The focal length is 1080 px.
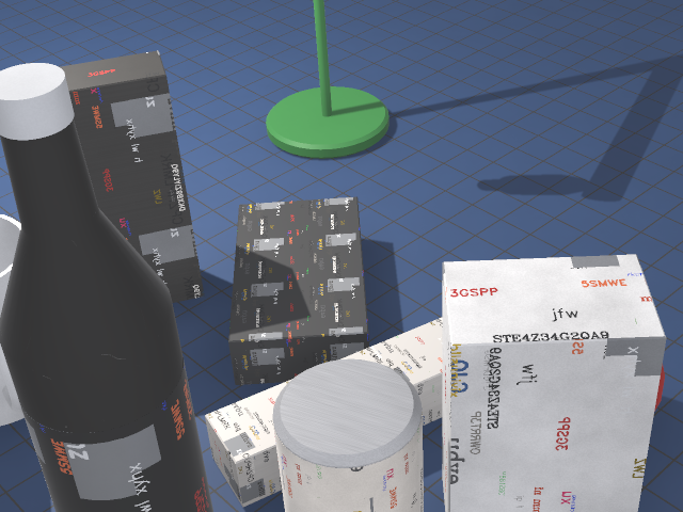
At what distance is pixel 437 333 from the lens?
677 millimetres

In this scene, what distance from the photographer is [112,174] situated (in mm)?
704

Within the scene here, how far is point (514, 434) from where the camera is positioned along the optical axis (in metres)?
0.518

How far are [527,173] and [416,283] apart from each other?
6.73 inches

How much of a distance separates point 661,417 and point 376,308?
0.684 ft

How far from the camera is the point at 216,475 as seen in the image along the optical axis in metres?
0.644

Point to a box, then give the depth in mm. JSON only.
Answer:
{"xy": [548, 383], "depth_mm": 498}

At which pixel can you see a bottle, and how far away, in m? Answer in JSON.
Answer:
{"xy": [88, 324], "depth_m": 0.444}

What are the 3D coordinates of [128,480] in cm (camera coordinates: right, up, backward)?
(-9.7, -10.2, -49.1)

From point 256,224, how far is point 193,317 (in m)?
0.081

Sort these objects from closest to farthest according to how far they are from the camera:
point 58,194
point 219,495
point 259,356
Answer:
1. point 58,194
2. point 219,495
3. point 259,356

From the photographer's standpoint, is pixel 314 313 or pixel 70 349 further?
pixel 314 313

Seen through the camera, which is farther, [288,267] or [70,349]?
[288,267]

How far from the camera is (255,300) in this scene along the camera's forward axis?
2.339 ft

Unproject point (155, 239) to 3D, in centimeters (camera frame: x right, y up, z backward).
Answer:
(-12.8, 1.1, -74.1)

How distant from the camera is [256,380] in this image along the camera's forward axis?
27.64 inches

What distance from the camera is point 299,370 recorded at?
0.698 m

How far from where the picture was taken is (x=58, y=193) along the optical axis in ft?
1.389
